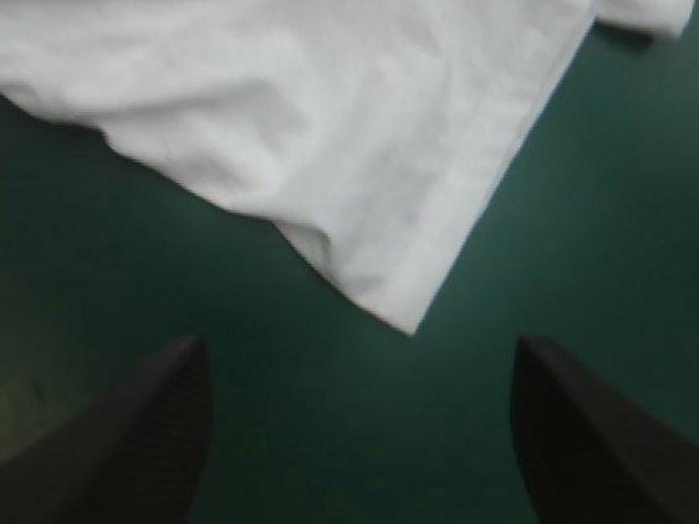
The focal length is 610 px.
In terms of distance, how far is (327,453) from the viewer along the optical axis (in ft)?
0.84

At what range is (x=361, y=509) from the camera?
259 mm

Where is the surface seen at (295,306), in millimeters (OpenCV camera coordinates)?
(-22, 18, 253)

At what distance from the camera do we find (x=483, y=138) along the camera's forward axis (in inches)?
10.45

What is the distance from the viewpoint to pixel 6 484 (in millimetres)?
73

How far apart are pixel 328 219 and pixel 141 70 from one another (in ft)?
0.30

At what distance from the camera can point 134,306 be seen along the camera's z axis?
24.2cm

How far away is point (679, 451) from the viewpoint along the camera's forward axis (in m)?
0.08

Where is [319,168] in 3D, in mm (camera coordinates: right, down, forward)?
(-12, -38, 250)

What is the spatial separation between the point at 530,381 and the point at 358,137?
0.17 metres

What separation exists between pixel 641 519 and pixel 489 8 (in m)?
0.24

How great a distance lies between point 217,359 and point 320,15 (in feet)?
0.49

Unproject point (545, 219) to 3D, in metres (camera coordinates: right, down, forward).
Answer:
(0.086, -0.019, 0.270)

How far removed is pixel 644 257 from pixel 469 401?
102mm

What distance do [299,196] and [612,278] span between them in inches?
5.66

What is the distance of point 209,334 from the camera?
0.811 feet

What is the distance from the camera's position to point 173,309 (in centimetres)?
24.5

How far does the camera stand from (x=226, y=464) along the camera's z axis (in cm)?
24.7
